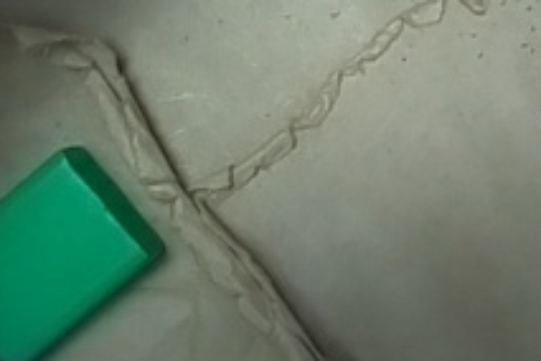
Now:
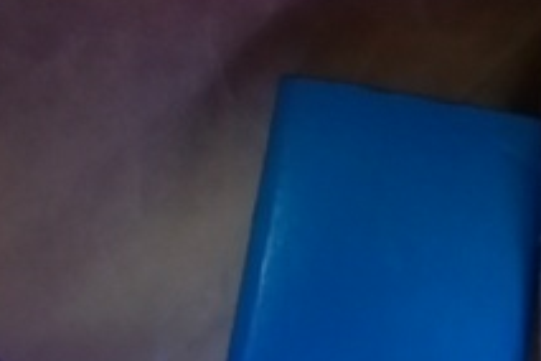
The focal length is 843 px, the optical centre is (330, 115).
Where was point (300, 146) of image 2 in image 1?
out of view
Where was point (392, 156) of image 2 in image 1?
out of view
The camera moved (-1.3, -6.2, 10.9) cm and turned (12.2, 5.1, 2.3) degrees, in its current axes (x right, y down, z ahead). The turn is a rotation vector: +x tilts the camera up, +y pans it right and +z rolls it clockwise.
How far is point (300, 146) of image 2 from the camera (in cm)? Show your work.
Match in image 1: out of view, so can't triangulate
Depth ≈ 8.4 cm
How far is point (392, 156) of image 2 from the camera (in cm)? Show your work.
Match in image 1: out of view, so can't triangulate
Depth ≈ 8.4 cm
